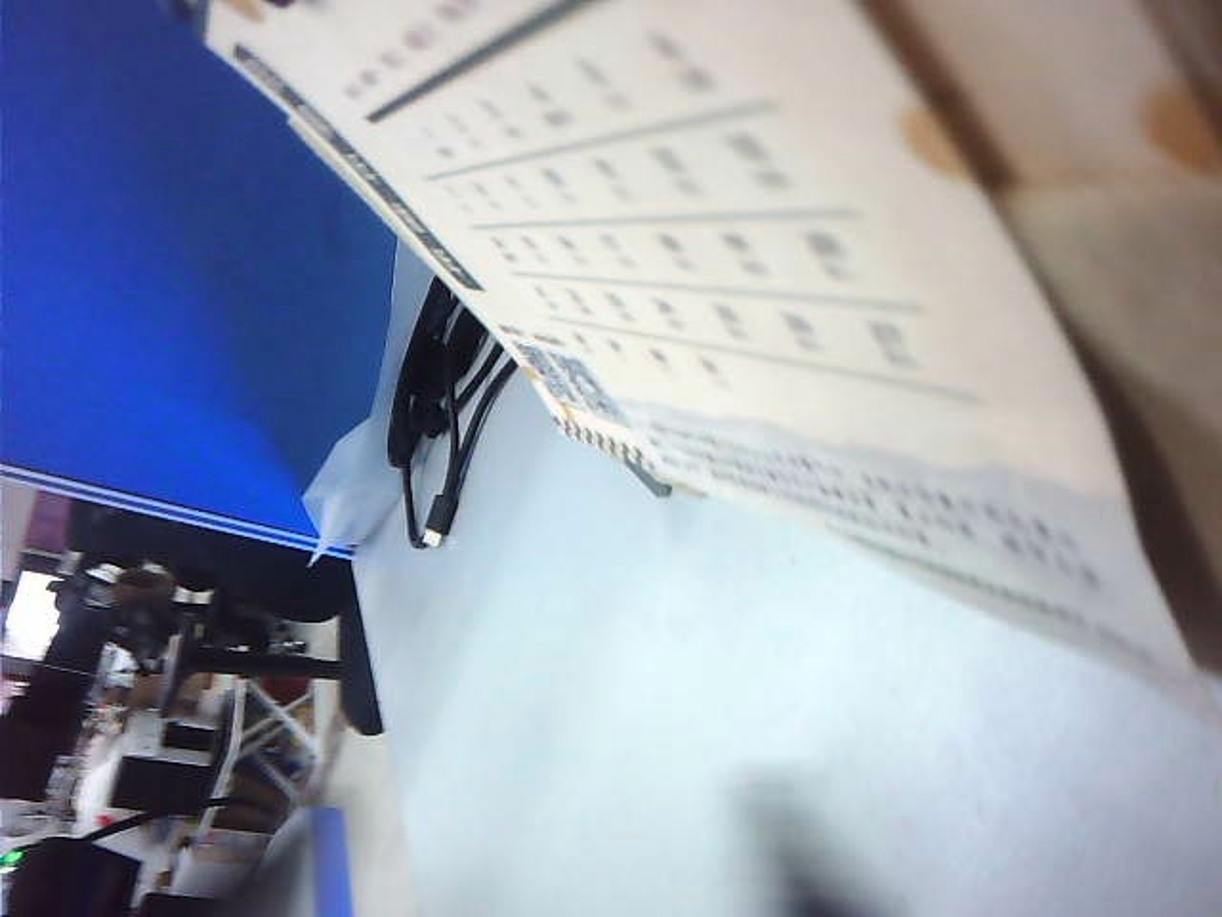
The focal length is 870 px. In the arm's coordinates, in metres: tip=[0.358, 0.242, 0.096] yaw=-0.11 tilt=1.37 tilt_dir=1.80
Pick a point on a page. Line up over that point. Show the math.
Page: pixel (707, 211)
Going straight down, the gripper lands at: (980, 876)
Offset right in the image ~ 0.050 m, after correcting for the viewing angle (in raw pixels, the point is left of the landing spot)
Offset up in the image ~ 0.038 m
Image right, in the arm's axes = (cos(yaw), sin(yaw)) = (cos(-0.11), sin(-0.11)) = (0.994, -0.110)
Image up, in the arm's axes = (-sin(yaw), cos(yaw)) = (0.110, 0.994)
Move = offset right * image right + offset up * image up = 0.050 * (0.994, -0.110) + 0.038 * (0.110, 0.994) = (0.054, 0.032) m
Goal = tip + move = (0.358, 0.242) + (0.054, 0.032) = (0.412, 0.274) m
Distance to move = sqrt(0.054**2 + 0.032**2) = 0.063 m
Lined up already (within 0.02 m)? 0.063 >= 0.02, so no
